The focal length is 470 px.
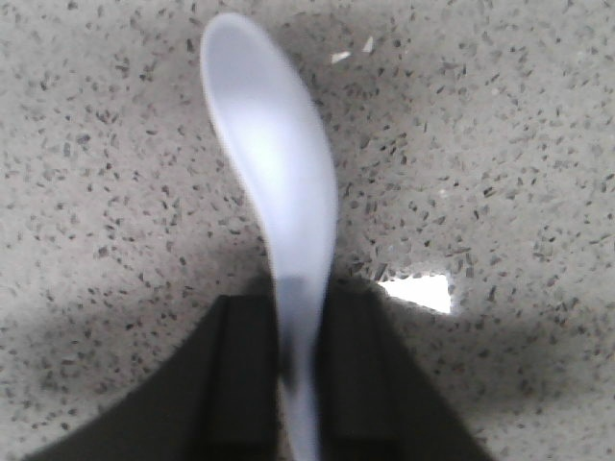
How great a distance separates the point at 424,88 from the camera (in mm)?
130

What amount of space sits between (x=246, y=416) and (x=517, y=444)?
100 millimetres

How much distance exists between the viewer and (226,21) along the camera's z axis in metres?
0.114

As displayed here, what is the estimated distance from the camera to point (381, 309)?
9.9cm

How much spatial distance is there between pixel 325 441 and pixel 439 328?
7.2cm

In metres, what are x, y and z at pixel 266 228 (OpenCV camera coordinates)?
(-0.007, 0.004, 0.114)

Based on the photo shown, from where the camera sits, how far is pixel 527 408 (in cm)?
13.4

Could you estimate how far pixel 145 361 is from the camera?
135mm

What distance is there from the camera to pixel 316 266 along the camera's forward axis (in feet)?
0.363

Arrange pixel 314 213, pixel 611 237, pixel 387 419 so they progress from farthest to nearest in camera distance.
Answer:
pixel 611 237
pixel 314 213
pixel 387 419

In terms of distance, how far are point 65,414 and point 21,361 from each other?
0.064ft

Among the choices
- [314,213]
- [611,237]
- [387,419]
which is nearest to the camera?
[387,419]

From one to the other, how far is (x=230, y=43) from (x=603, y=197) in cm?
10.7

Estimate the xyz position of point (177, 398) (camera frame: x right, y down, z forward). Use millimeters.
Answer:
(-17, 27, 69)

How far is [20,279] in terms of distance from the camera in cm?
13.5

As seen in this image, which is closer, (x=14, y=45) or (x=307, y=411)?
(x=307, y=411)

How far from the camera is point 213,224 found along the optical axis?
13.2cm

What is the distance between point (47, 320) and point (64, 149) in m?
0.048

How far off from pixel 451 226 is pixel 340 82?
0.050m

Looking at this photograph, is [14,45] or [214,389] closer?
[214,389]

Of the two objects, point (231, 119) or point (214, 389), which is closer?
point (214, 389)

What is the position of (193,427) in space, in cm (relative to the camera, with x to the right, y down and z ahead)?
(-1.3, 2.8, 6.3)

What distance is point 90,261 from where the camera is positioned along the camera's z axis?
0.441ft
